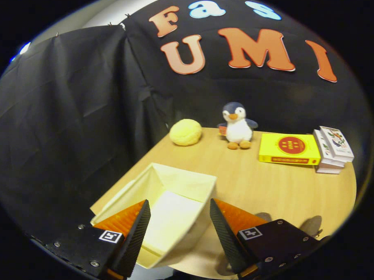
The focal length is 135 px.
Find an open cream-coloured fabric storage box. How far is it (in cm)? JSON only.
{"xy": [172, 199], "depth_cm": 41.3}
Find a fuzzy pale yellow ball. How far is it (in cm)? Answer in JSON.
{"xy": [186, 132], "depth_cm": 65.4}
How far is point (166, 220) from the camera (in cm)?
35.3
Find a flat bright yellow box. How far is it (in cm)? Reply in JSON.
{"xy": [289, 149], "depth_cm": 39.6}
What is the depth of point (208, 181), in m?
0.287
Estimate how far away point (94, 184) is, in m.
0.791
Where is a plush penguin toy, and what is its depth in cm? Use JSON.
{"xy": [238, 125], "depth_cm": 55.7}
